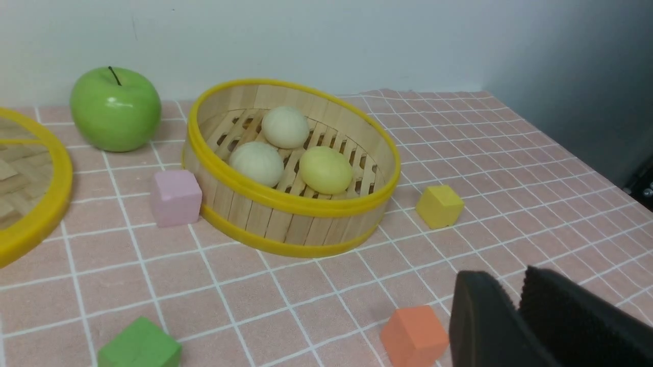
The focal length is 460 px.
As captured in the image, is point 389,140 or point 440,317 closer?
point 440,317

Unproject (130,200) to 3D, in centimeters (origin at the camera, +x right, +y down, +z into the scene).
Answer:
(-17.9, 1.0, 41.7)

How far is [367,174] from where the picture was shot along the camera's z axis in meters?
0.521

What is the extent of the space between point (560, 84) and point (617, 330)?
1150 millimetres

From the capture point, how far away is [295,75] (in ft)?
2.113

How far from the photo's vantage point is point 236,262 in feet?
1.317

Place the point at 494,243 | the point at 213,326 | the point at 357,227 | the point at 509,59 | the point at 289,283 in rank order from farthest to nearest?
the point at 509,59
the point at 494,243
the point at 357,227
the point at 289,283
the point at 213,326

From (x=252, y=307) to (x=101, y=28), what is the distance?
0.321 metres

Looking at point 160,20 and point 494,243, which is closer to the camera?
point 160,20

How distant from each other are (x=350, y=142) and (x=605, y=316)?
481mm

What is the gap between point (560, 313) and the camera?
97 millimetres

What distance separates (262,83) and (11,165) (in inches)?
10.44

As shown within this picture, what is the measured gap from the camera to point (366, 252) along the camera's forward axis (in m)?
0.461

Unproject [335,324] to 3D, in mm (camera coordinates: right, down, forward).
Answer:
(5, 112, 380)

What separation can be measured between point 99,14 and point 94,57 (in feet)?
0.153

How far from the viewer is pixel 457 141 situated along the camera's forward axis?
722mm

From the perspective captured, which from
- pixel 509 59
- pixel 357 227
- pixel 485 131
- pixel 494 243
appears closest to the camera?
pixel 357 227

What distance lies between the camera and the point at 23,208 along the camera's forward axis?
34.9 centimetres

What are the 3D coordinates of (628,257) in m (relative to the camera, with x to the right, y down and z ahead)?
(0.393, 0.089, 0.607)

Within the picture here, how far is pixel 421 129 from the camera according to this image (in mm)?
720

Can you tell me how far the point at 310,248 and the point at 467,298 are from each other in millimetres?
327

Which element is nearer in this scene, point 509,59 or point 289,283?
point 289,283

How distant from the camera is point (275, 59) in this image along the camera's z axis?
0.608 m
